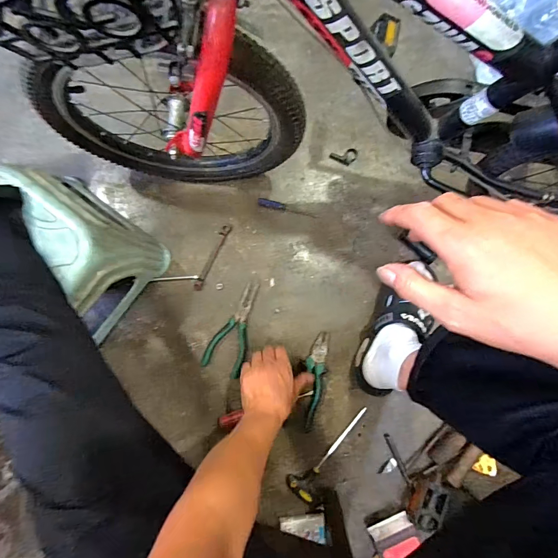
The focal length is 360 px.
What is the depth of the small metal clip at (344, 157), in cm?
75.5
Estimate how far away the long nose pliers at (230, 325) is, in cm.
71.5
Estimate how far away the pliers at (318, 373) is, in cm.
71.0
